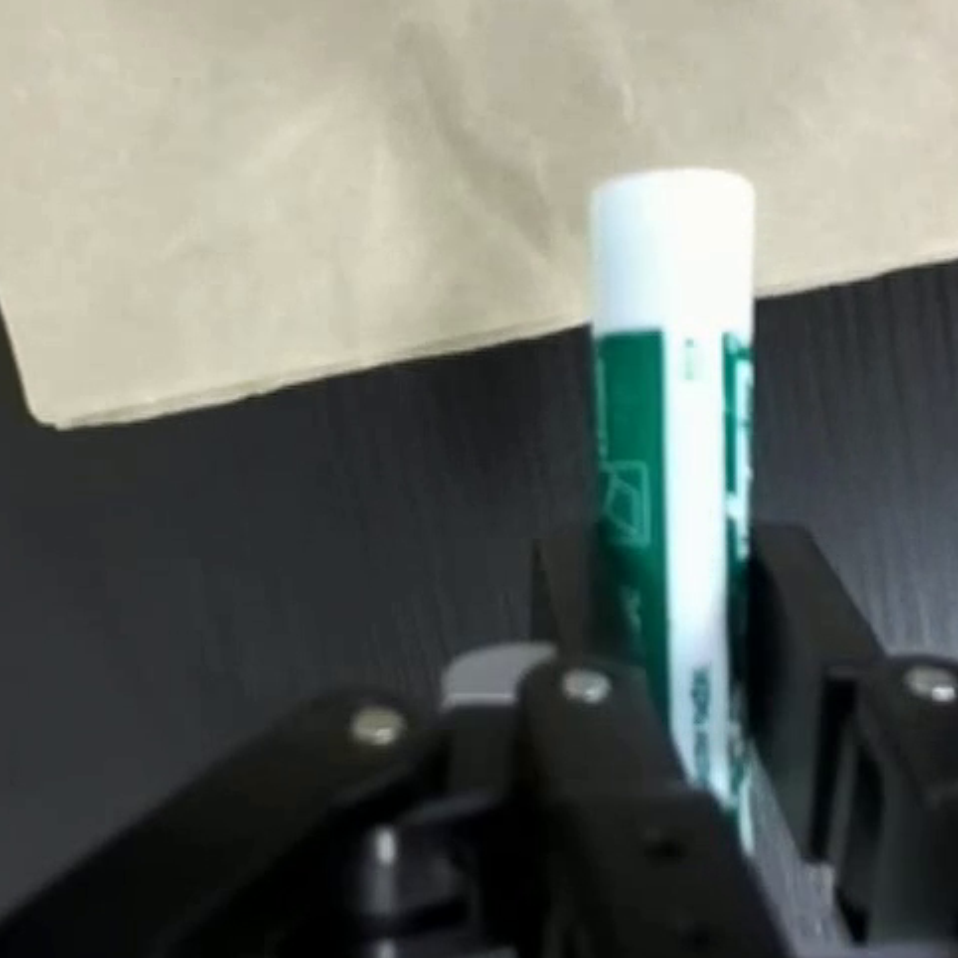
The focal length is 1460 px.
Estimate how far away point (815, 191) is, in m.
0.21
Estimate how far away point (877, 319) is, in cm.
21.6
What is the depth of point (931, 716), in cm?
12.2
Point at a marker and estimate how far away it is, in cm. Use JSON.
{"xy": [670, 217], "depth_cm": 15.3}
